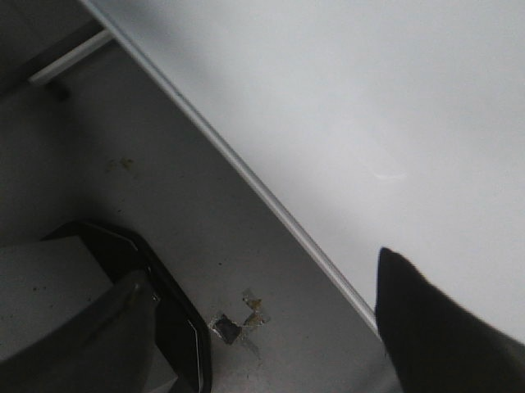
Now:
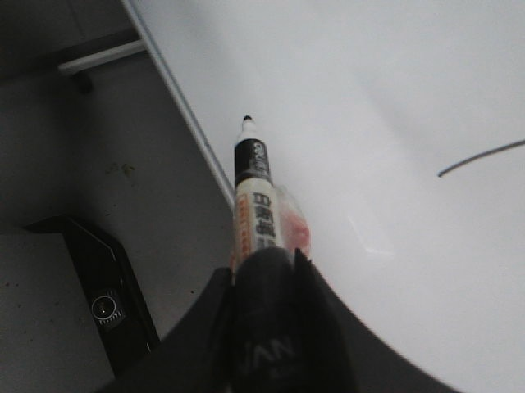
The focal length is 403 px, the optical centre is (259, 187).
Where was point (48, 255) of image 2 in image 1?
[69, 256]
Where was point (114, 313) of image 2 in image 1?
[149, 298]
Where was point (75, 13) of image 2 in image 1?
[30, 19]
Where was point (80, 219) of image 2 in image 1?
[93, 221]
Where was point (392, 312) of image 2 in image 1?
[402, 196]
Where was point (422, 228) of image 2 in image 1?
[409, 97]
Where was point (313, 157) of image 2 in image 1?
[285, 65]
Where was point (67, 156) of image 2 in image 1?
[64, 165]
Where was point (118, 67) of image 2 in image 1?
[89, 65]
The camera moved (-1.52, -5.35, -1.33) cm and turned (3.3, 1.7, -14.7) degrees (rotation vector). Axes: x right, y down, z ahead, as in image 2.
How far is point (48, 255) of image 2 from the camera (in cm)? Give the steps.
Match in image 1: (69, 256)
Lens distortion: small
Without the rotation = (69, 256) rotated by (-3.3, -1.7, 14.7) degrees = (38, 228)
Disparity in y = 228 - 255 = -27 px
Pixels from centre = 228 - 187 = 41 px
Depth = (focal length * move down - pixels from centre * move ahead) / disparity = (403 * (-5.35) - 41 * (-1.33)) / (-27) = (-2156.05 - (-54.53)) / (-27) = -2101.52 / (-27) = 77.8 cm
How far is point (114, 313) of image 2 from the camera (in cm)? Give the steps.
Match in image 1: (149, 298)
Lens distortion: small
Without the rotation = (149, 298) rotated by (-3.3, -1.7, 14.7) degrees = (106, 290)
Disparity in y = 290 - 313 = -23 px
Pixels from centre = 290 - 187 = 103 px
Depth = (focal length * move down - pixels from centre * move ahead) / disparity = (403 * (-5.35) - 103 * (-1.33)) / (-23) = (-2156.05 - (-136.99)) / (-23) = -2019.06 / (-23) = 87.8 cm
